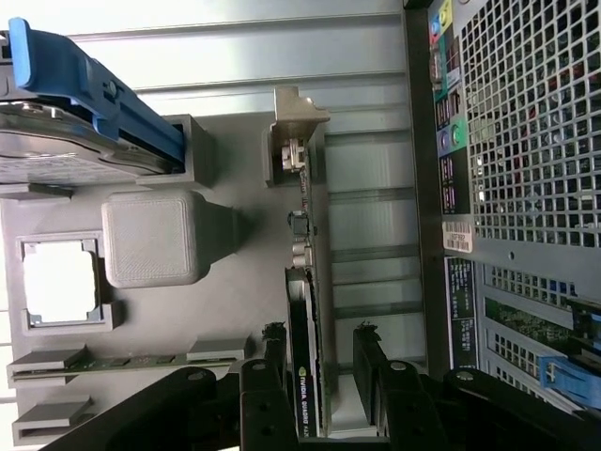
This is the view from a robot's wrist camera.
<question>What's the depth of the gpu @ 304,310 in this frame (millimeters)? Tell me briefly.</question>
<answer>Roughly 175mm from the viewpoint.</answer>
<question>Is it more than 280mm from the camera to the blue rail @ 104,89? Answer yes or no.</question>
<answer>no</answer>
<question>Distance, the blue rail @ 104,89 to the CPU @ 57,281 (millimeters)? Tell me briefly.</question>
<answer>Just about 164mm.</answer>
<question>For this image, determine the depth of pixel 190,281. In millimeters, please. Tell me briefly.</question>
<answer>Roughly 110mm.</answer>
